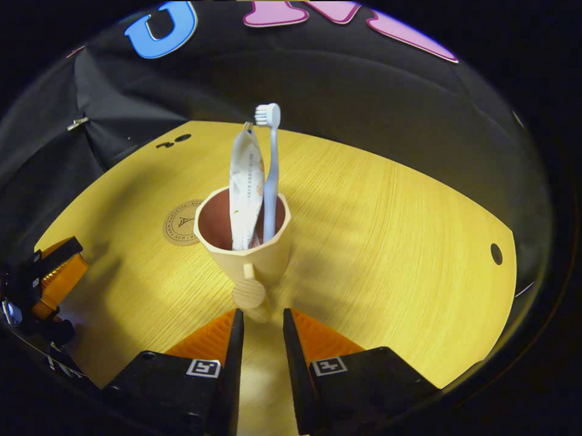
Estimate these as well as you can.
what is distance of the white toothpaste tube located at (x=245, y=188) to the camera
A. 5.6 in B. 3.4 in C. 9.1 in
A
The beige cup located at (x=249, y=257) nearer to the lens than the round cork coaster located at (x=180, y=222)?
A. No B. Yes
B
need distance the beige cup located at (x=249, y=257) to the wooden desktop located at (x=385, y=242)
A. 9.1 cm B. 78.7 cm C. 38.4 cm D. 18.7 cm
D
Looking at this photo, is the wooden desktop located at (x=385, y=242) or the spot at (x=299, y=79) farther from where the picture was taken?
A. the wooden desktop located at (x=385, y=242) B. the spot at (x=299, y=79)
B
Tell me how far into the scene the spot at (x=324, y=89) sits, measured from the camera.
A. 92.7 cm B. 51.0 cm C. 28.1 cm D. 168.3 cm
C
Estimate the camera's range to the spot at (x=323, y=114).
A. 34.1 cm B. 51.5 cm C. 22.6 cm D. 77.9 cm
A
